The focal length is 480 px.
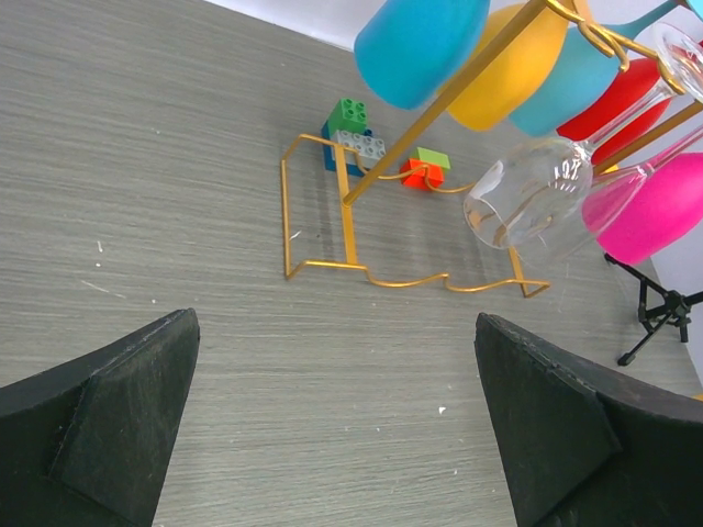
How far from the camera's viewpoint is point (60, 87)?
0.458m

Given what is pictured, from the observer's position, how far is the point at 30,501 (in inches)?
2.72

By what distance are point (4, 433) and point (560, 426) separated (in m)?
0.093

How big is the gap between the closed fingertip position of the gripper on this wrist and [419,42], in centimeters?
27.3

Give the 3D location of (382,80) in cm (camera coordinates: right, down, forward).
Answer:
(2.5, -14.6, 37.8)

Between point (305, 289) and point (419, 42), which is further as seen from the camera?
point (305, 289)

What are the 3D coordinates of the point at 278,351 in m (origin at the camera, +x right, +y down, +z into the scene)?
(-0.069, 0.084, 0.447)

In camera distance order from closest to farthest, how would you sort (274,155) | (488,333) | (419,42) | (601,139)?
(488,333), (419,42), (601,139), (274,155)

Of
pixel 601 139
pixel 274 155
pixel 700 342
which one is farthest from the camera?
pixel 700 342

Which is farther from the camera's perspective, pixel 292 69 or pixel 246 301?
pixel 292 69

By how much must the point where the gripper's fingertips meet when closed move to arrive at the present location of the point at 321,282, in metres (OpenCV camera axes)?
(-0.026, 0.002, 0.352)

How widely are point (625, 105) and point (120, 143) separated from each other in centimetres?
49.4

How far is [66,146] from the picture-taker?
43.6 cm

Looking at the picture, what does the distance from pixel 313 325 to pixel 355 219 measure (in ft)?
0.490

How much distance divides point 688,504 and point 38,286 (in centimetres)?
43.2

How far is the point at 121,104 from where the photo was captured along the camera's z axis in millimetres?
482

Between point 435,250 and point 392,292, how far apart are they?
0.097 m

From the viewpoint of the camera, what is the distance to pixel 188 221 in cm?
46.1

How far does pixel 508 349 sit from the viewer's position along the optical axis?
0.398 feet

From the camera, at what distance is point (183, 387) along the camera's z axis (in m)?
0.136

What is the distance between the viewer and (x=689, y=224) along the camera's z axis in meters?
0.417

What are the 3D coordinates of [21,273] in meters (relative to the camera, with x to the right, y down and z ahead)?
(-0.266, 0.008, 0.374)

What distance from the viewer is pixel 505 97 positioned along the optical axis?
39.6 centimetres

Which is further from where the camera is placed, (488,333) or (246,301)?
(246,301)

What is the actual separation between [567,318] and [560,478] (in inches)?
24.66

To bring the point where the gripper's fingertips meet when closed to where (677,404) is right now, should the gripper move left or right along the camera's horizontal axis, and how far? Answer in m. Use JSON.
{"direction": "right", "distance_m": 0.058}

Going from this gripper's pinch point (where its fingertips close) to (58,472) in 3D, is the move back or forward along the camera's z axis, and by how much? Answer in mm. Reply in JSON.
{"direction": "back", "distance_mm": 73}
